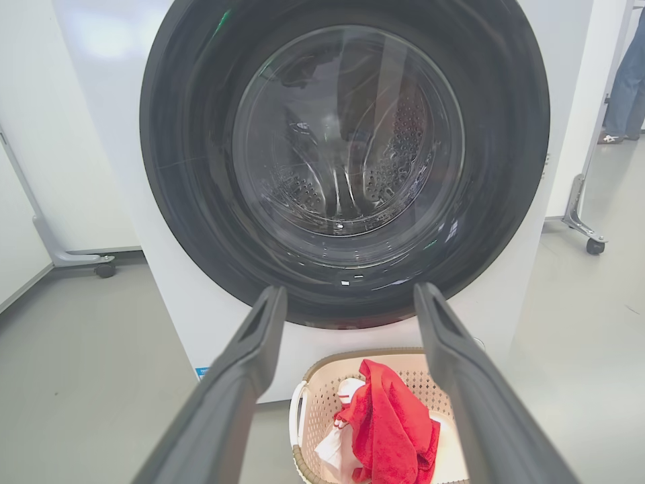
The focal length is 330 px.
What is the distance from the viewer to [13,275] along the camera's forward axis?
2.953 ft

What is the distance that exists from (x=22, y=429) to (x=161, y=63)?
687 mm

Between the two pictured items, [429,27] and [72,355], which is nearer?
[429,27]

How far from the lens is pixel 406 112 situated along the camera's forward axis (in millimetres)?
392

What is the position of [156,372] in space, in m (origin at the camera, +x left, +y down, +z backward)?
(0.332, 0.262, -0.689)

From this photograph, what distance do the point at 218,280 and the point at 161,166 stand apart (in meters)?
0.15

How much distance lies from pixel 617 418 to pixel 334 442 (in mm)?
486

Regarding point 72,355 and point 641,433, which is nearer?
point 641,433

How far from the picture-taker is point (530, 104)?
0.33 meters

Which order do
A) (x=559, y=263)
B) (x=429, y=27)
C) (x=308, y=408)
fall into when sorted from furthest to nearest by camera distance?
(x=559, y=263), (x=308, y=408), (x=429, y=27)

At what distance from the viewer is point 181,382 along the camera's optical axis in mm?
659

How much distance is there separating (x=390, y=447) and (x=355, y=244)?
0.834ft

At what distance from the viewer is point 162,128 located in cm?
34.5

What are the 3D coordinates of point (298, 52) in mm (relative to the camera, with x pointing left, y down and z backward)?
(25, -199, -345)

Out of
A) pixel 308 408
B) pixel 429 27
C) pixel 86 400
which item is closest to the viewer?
pixel 429 27

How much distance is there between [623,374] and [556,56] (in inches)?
23.45

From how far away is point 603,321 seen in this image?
703 mm

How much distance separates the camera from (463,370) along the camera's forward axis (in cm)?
7.0

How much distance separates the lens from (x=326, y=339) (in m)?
0.51

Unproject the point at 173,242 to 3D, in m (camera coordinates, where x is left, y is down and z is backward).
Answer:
(0.188, 0.001, -0.432)

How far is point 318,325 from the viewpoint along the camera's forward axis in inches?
18.11

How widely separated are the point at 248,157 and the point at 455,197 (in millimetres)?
261

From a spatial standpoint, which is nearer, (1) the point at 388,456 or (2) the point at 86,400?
(1) the point at 388,456
